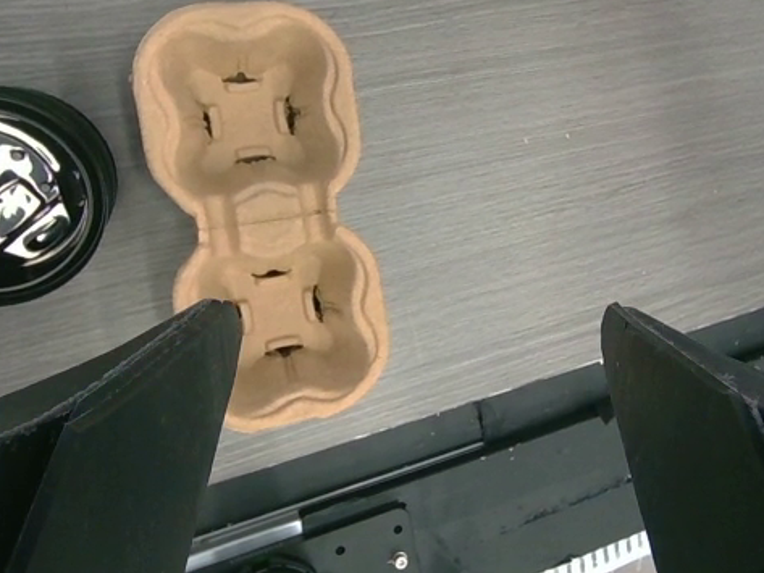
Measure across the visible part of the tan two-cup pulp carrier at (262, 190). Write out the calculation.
Physical span ≈ 21.0 cm
Endpoints: (229, 4), (304, 418)
Span in the image = √((304 - 229)² + (418 - 4)²) = 421 px
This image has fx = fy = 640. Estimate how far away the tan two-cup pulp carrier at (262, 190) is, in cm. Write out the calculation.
Distance from the camera = focal length · physical span / span in the image = 640 · 21.0 / 421 = 31.9 cm
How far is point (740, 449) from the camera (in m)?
0.084
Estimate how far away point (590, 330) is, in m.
0.479
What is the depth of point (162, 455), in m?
0.106
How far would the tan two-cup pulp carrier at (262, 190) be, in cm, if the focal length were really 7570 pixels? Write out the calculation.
Distance from the camera = focal length · physical span / span in the image = 7570 · 21.0 / 421 = 377.6 cm
